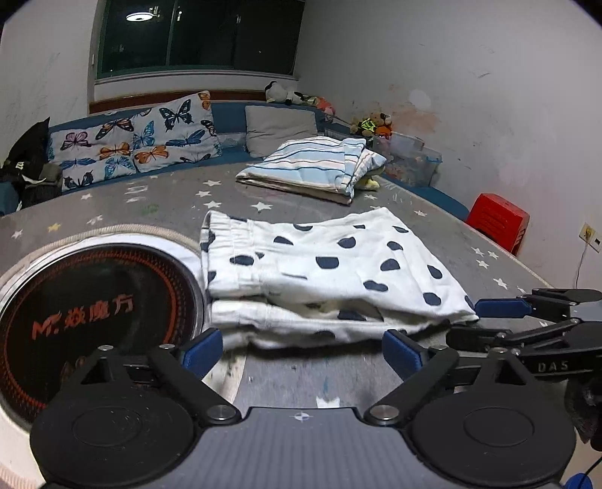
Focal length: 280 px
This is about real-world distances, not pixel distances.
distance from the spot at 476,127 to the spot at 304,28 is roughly 2.14 m
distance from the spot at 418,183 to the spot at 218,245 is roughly 1.76 m
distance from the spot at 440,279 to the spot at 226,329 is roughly 0.21 m
